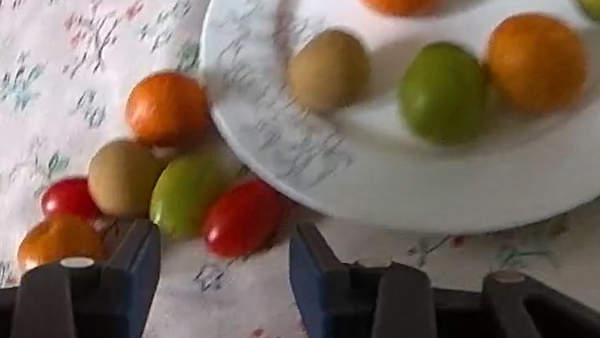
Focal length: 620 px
Q: If a pointer landed on the green fruit at pixel (x=441, y=93) when it was meant for the red tomato at pixel (x=244, y=220), which direction would correct it, left or right?
A: left
Q: If you stuck a marker halfway between the red tomato at pixel (x=244, y=220) and the green fruit at pixel (x=441, y=93), which side of the marker would the red tomato at pixel (x=244, y=220) be on, right or left?
A: left
Q: If someone subtracted the length of the white plate at pixel (x=354, y=164) from the length of the green fruit at pixel (x=441, y=93) and got a negative number, did they make an error?
A: no
Q: If you moved each item into the custom-cut foam slot meant for the other, which would refuse to go in, the green fruit at pixel (x=441, y=93) or the white plate at pixel (x=354, y=164)?
A: the white plate
